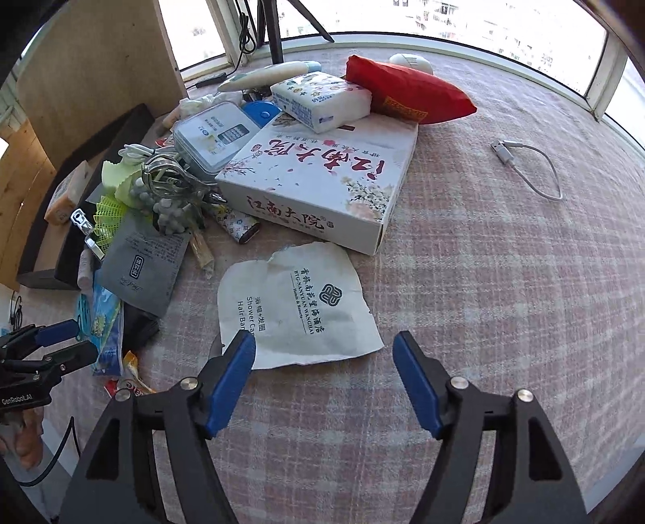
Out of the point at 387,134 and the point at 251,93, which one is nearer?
the point at 387,134

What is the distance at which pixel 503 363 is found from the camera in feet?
0.43

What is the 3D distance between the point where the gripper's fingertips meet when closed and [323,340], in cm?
1.2

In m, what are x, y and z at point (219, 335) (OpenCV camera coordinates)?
(-0.074, 0.047, 0.162)

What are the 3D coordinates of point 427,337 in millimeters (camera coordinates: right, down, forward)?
(67, 44, 146)

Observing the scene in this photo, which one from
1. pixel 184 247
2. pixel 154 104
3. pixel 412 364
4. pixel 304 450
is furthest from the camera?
pixel 154 104

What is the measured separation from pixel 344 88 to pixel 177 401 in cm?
20.9

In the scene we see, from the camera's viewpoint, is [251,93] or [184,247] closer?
[184,247]

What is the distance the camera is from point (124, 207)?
0.16 meters

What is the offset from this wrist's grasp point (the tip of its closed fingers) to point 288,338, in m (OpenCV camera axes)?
(-0.022, 0.004, 0.011)

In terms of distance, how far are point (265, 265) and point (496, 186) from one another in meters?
0.21

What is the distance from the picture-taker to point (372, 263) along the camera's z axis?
0.545 feet

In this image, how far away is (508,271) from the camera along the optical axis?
6.01 inches

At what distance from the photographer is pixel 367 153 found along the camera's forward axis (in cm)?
15.4

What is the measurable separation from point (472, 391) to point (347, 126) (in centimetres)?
18.7

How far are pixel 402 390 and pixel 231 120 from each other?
0.26 metres

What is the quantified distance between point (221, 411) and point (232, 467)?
4.47 inches

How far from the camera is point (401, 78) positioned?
13.3 cm

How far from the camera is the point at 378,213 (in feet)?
0.44

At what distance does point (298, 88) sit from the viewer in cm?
15.7

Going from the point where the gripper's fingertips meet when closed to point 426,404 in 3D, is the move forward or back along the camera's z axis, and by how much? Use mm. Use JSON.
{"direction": "back", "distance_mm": 59}

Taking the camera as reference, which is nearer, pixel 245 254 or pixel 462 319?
pixel 462 319

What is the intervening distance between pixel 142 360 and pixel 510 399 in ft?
0.81

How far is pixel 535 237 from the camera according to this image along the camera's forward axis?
0.520ft

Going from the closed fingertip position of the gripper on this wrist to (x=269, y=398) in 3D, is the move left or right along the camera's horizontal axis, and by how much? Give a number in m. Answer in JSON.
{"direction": "left", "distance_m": 0.037}

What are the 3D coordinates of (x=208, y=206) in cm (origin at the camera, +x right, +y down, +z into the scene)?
(-9.8, -5.3, 19.0)

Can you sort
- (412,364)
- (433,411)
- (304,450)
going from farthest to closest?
1. (304,450)
2. (412,364)
3. (433,411)
